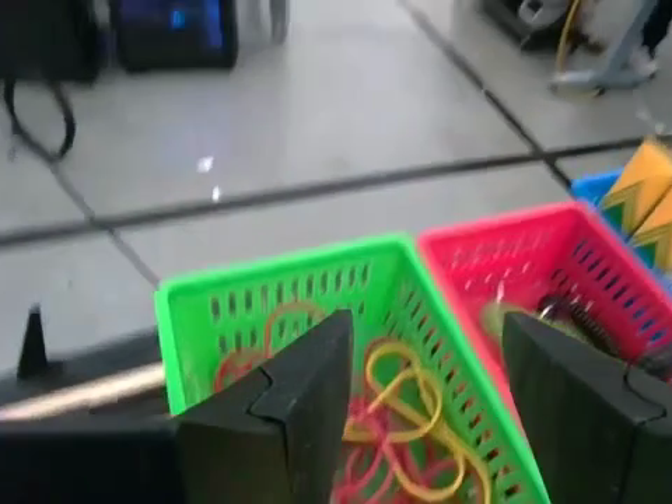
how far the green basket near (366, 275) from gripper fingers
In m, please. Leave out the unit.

0.116

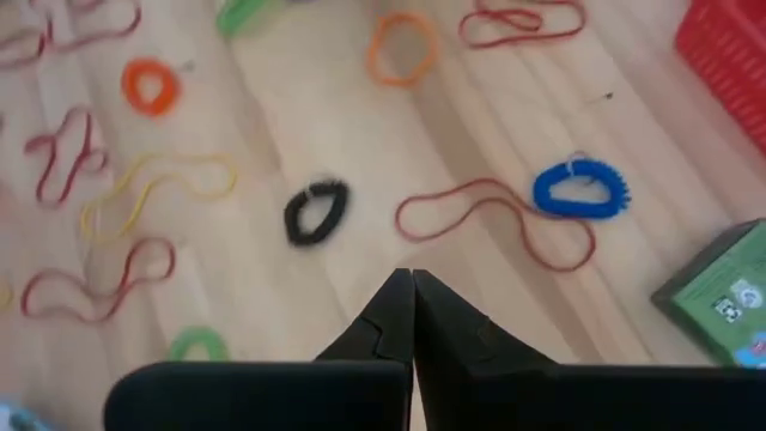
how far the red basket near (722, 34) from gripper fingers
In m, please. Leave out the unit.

0.267

